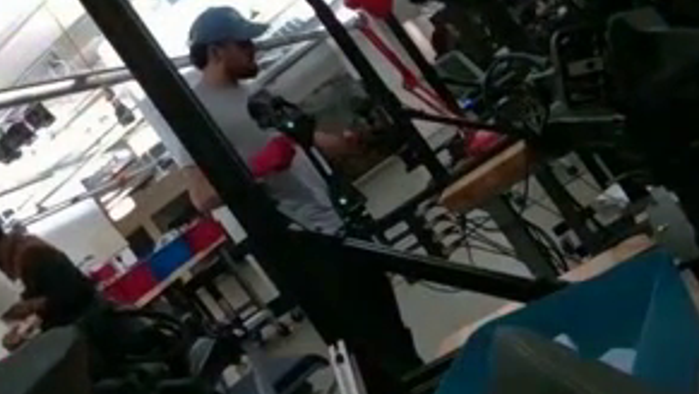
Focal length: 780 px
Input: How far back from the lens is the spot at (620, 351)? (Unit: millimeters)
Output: 652 mm
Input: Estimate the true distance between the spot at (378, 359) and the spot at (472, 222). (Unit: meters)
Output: 1.420 m
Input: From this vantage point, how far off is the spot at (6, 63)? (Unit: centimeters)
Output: 411.8 cm
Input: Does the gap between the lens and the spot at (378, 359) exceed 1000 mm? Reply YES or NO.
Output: NO
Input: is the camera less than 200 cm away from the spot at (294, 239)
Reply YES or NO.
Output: YES
